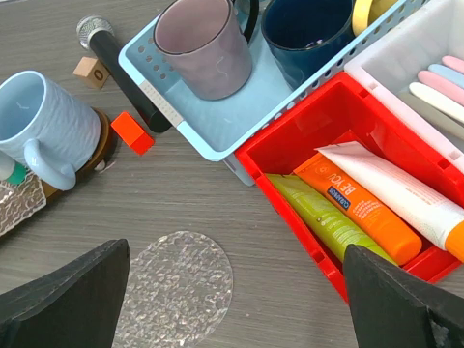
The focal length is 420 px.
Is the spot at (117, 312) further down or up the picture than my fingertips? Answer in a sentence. The spot at (117, 312) is further down in the picture.
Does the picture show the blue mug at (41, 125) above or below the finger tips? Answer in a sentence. The blue mug at (41, 125) appears above the finger tips in the picture.
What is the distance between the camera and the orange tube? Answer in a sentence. The range from the camera to the orange tube is 13.8 in.
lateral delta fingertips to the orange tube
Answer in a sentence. In the left-right direction, the orange tube is displaced from the claw by 3.8 in right.
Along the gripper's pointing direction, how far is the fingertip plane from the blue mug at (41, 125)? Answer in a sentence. Ignoring sideways offset, the blue mug at (41, 125) is ahead of the fingertips along the gripper's axis by 10.0 in.
